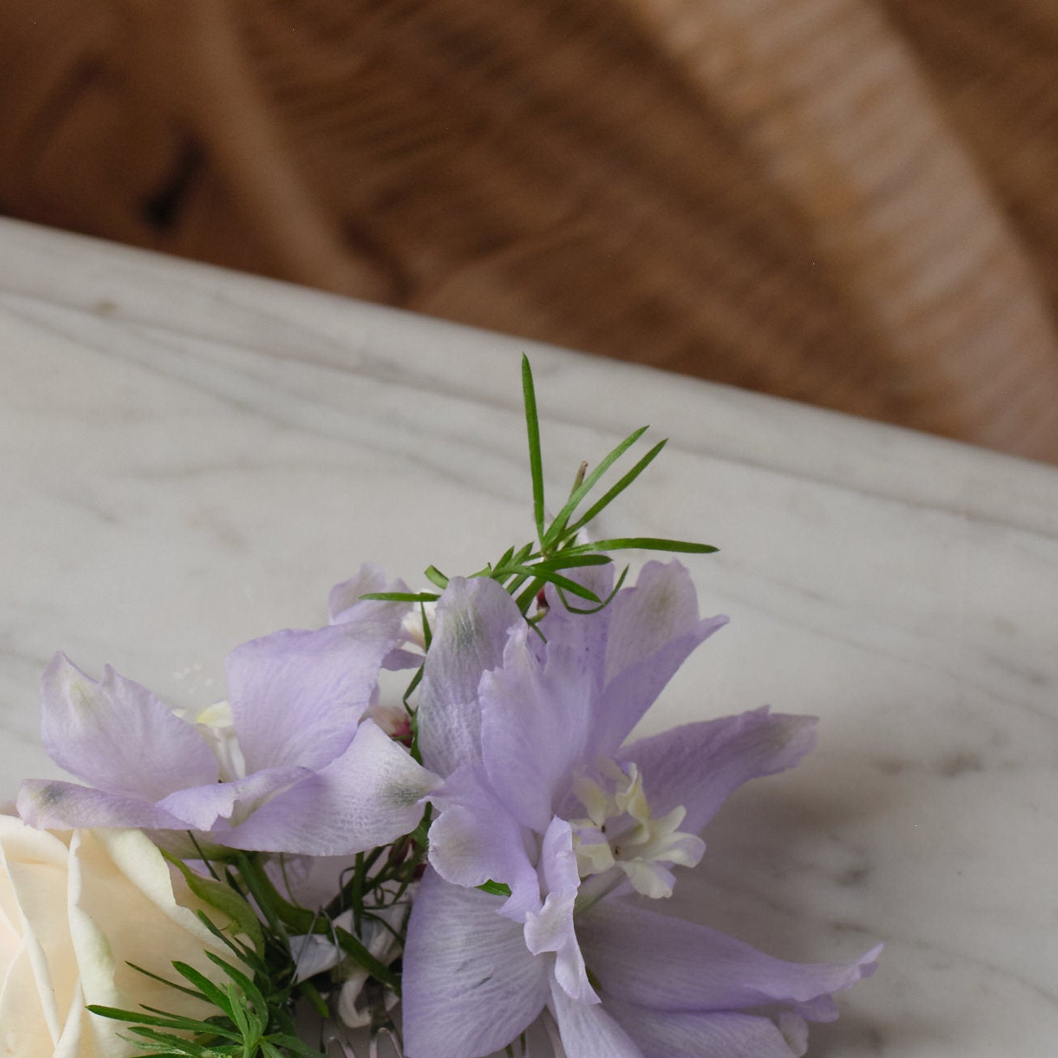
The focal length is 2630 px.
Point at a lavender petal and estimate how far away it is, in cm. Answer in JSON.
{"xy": [696, 963], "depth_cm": 26.9}
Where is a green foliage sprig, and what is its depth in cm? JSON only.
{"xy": [562, 529], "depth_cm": 26.2}
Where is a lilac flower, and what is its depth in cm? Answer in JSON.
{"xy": [593, 862], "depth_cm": 25.5}
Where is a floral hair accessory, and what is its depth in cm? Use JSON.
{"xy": [362, 890], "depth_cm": 27.0}
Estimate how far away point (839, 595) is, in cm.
31.9
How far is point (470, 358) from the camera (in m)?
0.345
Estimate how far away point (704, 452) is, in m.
0.333
